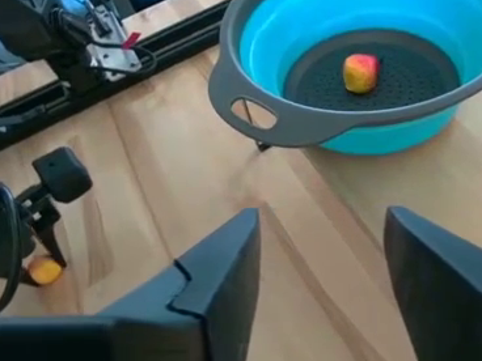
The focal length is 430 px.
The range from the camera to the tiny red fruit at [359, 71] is 12.8 in.
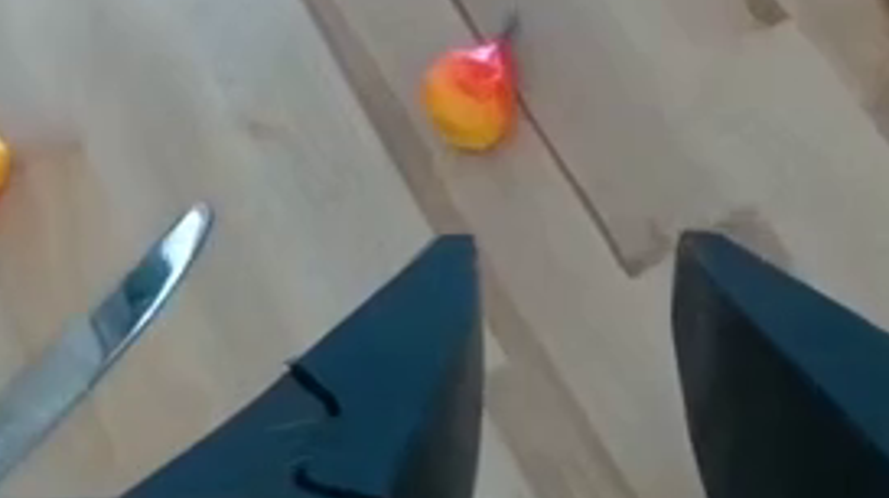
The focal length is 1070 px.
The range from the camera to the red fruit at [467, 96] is 12.7 in.
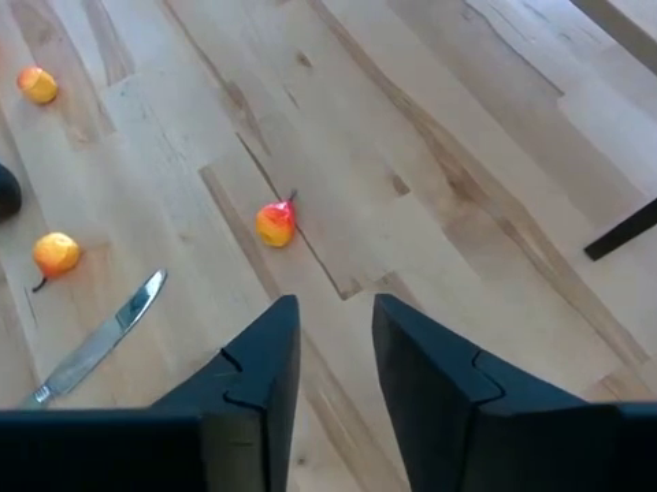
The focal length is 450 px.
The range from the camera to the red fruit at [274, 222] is 12.5 in.
